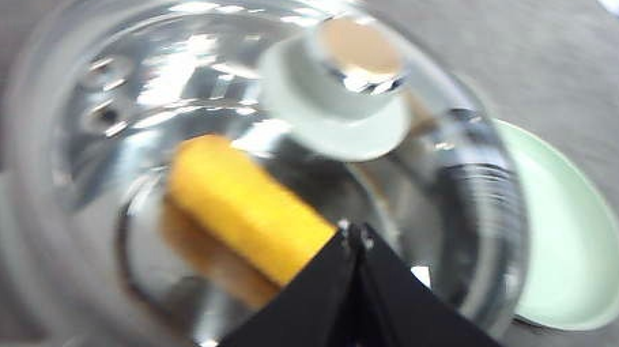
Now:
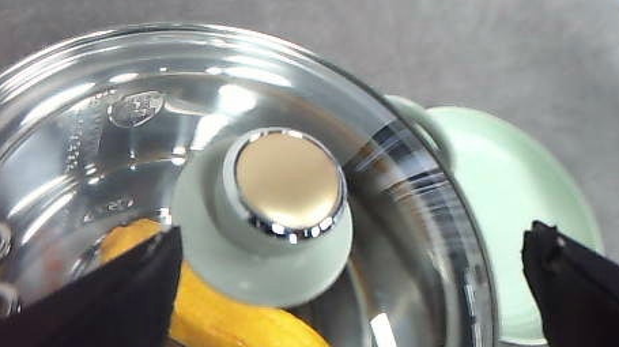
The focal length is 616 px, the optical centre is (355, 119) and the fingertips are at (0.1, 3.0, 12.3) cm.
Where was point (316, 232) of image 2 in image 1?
[377, 90]
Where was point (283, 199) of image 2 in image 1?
[355, 62]
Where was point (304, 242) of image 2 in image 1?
[367, 99]
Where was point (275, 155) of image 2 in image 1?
[349, 33]
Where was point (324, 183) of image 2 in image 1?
[387, 58]
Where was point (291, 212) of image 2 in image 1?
[362, 68]
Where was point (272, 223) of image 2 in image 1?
[345, 77]
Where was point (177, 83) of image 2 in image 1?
[265, 30]
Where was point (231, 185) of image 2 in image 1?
[314, 52]
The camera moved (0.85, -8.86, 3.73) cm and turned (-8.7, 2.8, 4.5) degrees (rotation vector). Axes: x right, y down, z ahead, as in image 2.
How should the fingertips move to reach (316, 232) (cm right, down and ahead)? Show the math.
Match in image 1: (377, 90)
Lens distortion: small
With the camera's turn undone = (377, 90) rotated by (8.7, -2.8, -4.5) degrees = (341, -6)
Disparity in y = -6 - 232 = -238 px
Pixels from centre = -6 - 119 = -125 px
Depth = (focal length · move down - pixels from centre · move ahead) / disparity = (616 · (-8.86) - (-125) · 3.73) / (-238) = (-5457.76 - (-466.25)) / (-238) = -4991.51 / (-238) = 21.0 cm
Right of the camera = (x - centre x) · depth / focal length = (316 - 355) · 21.0 / 616 = -1.3 cm
Down from the camera = (y - centre y) · depth / focal length = (232 - 119) · 21.0 / 616 = 3.9 cm
Offset = (right, down, depth) - fingertips = (-1.3, 3.9, 21.0) - (0.1, 3.0, 12.3) = (-1.4, 0.9, 8.7) cm
If I closed now, would that point be between the fingertips? no
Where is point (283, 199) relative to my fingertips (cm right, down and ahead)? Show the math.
Match in image 1: (355, 62)
Lens distortion: small
With the camera's turn undone = (355, 62) rotated by (8.7, -2.8, -4.5) degrees = (316, -33)
Disparity in y = -33 - 199 = -232 px
Pixels from centre = -33 - 119 = -152 px
Depth = (focal length · move down - pixels from centre · move ahead) / disparity = (616 · (-8.86) - (-152) · 3.73) / (-232) = (-5457.76 - (-566.96)) / (-232) = -4890.8 / (-232) = 21.1 cm
Right of the camera = (x - centre x) · depth / focal length = (283 - 355) · 21.1 / 616 = -2.5 cm
Down from the camera = (y - centre y) · depth / focal length = (199 - 119) · 21.1 / 616 = 2.7 cm
Offset = (right, down, depth) - fingertips = (-2.5, 2.7, 21.1) - (0.1, 3.0, 12.3) = (-2.6, -0.3, 8.8) cm
If I closed now, would that point be between the fingertips? no
